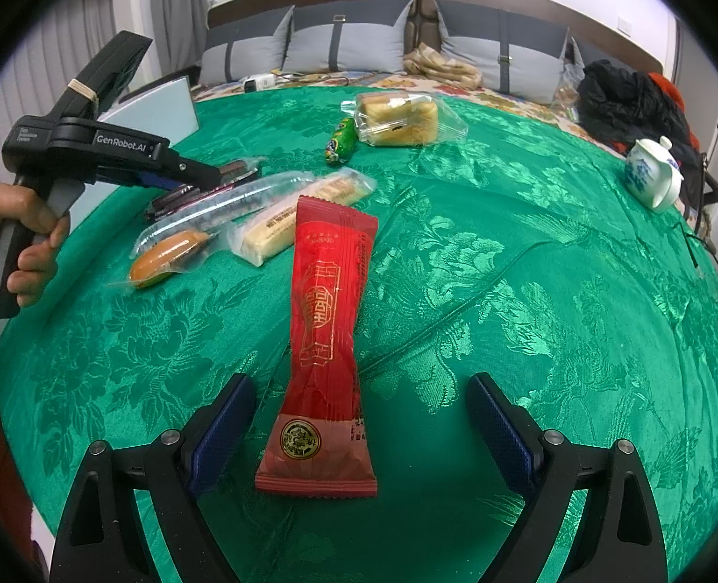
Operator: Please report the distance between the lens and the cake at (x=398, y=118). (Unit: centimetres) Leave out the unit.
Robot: 22.4
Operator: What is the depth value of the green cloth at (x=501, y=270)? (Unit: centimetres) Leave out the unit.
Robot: 15.4
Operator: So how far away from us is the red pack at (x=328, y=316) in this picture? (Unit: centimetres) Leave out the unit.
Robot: 10.9
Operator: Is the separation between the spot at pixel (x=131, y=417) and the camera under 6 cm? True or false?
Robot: false
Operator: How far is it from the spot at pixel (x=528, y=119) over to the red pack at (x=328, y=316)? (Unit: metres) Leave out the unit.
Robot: 0.524
